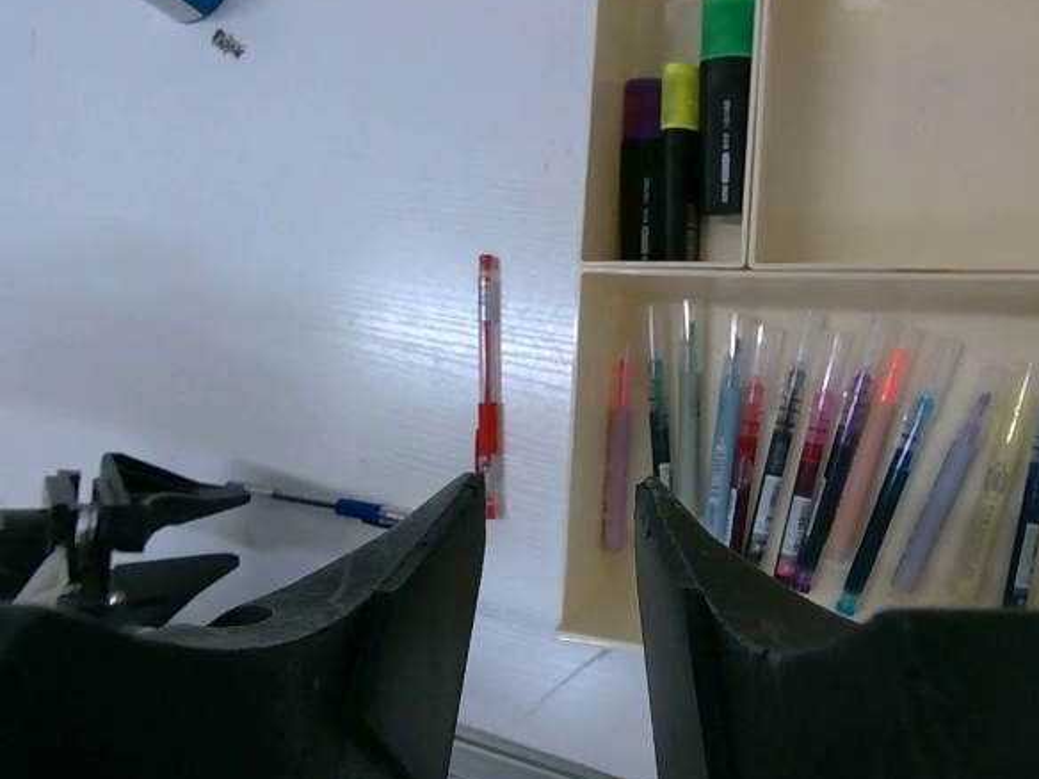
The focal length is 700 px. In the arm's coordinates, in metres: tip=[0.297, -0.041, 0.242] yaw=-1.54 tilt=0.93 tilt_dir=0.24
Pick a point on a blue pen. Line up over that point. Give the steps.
Blue pen: pixel (1029, 525)
Spot straight below the gripper: (690, 452)
Offset right in the image ≈ 0.154 m
Offset up in the image ≈ -0.033 m
Image right, in the arm's axes = (cos(yaw), sin(yaw)) = (cos(-1.54), sin(-1.54)) = (0.031, -1.000)
Image up, in the arm's axes = (-sin(yaw), cos(yaw)) = (1.000, 0.031)
Move = offset right × image right + offset up × image up = 0.154 × (0.031, -1.000) + (-0.033) × (1.000, 0.031) = (-0.028, -0.155) m
Target = tip + move = (0.297, -0.041) + (-0.028, -0.155) = (0.269, -0.196) m
Distance to move = √((-0.028)² + (-0.155)²) = 0.158 m
Lined up before moving (within 0.02 m)? 0.158 ≥ 0.02, so no
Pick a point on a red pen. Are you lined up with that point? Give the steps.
Red pen: pixel (488, 436)
Spot straight below the gripper: (690, 452)
Offset right in the image ≈ -0.115 m
Offset up in the image ≈ 0.007 m
Image right, in the arm's axes = (cos(yaw), sin(yaw)) = (cos(-1.54), sin(-1.54)) = (0.031, -1.000)
Image up, in the arm's axes = (-sin(yaw), cos(yaw)) = (1.000, 0.031)
Move = offset right × image right + offset up × image up = -0.115 × (0.031, -1.000) + 0.007 × (1.000, 0.031) = (0.003, 0.115) m
Target = tip + move = (0.297, -0.041) + (0.003, 0.115) = (0.300, 0.074) m
Distance to move = √(0.003² + 0.115²) = 0.115 m
Lined up (within 0.02 m)? 0.115 ≥ 0.02, so no
